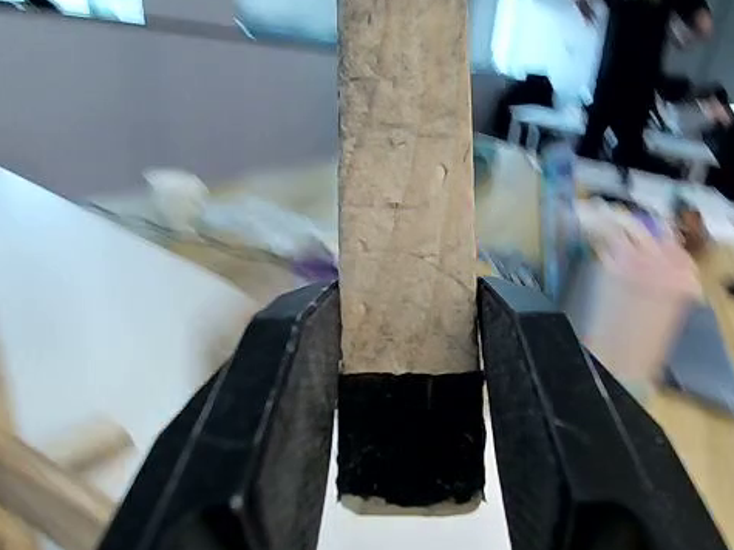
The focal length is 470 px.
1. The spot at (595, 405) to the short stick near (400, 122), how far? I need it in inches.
2.7 in
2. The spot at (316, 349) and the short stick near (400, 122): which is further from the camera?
the short stick near (400, 122)
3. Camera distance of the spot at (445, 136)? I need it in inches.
4.0 in
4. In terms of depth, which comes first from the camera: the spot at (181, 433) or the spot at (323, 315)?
the spot at (181, 433)
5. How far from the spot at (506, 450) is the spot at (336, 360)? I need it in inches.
1.5 in
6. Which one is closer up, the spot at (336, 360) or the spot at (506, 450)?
the spot at (506, 450)
